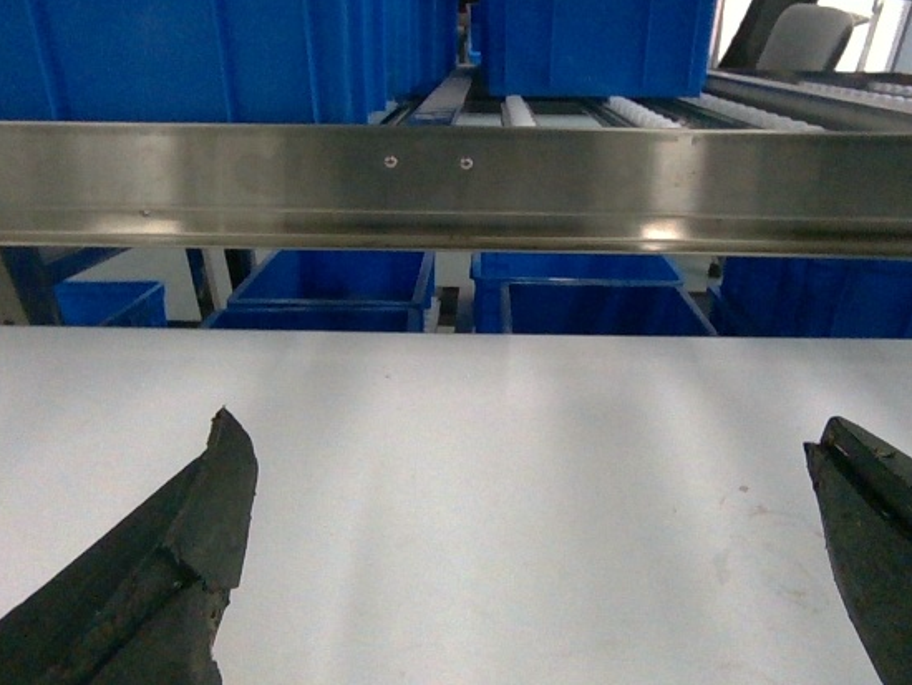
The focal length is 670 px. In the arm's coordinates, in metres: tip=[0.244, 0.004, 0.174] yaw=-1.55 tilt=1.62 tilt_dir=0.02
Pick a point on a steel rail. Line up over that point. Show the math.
Steel rail: pixel (465, 188)
Where the gripper would land: below the image
Error right in the image ≈ -0.016 m
Error up in the image ≈ 0.428 m
Image right, in the arm's axes = (cos(yaw), sin(yaw)) = (cos(-1.55), sin(-1.55)) = (0.021, -1.000)
Image up, in the arm's axes = (-sin(yaw), cos(yaw)) = (1.000, 0.021)
Move = error right · image right + error up · image up = -0.016 · (0.021, -1.000) + 0.428 · (1.000, 0.021) = (0.428, 0.025) m
New position = tip + move = (0.244, 0.004) + (0.428, 0.025) = (0.672, 0.029) m
Length of the move = √(0.428² + 0.025²) = 0.429 m
Lined up to begin with (within 0.02 m)? 0.429 ≥ 0.02, so no
